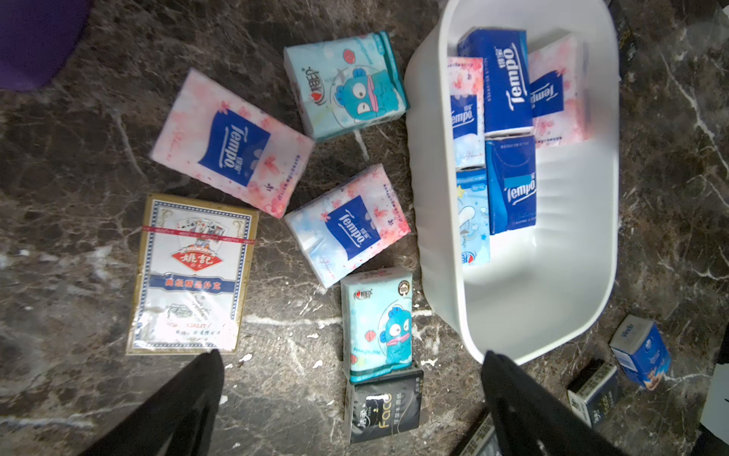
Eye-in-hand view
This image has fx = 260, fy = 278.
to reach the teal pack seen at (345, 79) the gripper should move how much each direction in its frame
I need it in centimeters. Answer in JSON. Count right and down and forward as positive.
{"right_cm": -0.8, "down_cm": -9.0, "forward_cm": 12.1}

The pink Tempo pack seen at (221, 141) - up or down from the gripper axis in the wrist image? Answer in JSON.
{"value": "up"}

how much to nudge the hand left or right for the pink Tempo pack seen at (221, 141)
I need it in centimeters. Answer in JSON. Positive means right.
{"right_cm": -7.5}

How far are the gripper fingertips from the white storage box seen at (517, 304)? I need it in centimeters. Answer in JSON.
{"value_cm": 21.5}

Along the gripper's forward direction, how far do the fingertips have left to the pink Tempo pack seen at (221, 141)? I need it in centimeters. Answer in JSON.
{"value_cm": 8.3}

